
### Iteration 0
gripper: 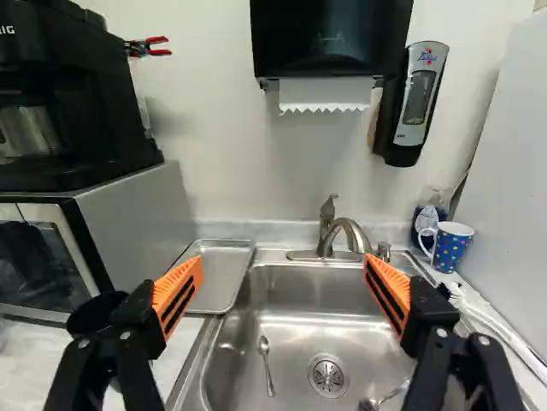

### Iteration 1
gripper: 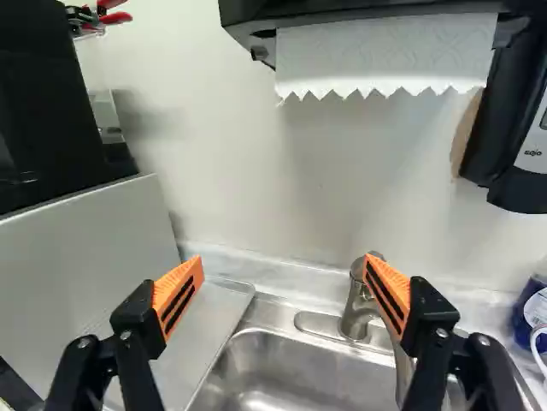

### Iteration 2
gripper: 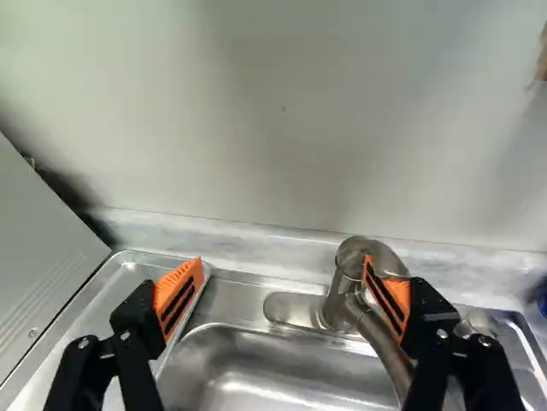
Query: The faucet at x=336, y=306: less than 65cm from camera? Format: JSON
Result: {"answer": true}
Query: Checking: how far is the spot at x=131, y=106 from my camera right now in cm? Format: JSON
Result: {"answer_cm": 27.0}
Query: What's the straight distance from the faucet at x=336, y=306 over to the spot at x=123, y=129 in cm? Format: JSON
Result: {"answer_cm": 40.0}
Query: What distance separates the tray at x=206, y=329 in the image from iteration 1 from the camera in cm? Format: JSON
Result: {"answer_cm": 46.0}
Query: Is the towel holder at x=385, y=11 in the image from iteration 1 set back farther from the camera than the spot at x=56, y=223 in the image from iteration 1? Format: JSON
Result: {"answer": false}
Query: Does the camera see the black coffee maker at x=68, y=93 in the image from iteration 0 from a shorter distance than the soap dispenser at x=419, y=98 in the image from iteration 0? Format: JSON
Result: {"answer": true}
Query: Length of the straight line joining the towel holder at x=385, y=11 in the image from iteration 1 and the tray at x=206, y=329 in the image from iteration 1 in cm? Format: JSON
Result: {"answer_cm": 58.2}
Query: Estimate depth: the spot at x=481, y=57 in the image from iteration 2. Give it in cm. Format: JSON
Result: {"answer_cm": 17.7}
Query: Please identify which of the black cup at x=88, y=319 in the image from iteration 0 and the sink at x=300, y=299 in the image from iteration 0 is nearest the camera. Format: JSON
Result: {"answer": "black cup"}
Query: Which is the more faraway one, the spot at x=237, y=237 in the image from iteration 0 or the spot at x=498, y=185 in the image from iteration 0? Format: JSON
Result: {"answer": "spot at x=237, y=237 in the image from iteration 0"}
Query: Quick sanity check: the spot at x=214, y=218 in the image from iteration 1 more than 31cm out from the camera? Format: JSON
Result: {"answer": true}
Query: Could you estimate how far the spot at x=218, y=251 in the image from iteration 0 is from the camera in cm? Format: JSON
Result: {"answer_cm": 75.0}
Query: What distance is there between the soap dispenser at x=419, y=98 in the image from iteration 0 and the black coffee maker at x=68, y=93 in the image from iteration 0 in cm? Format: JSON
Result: {"answer_cm": 78.5}
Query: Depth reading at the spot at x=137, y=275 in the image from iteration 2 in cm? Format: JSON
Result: {"answer_cm": 43.3}
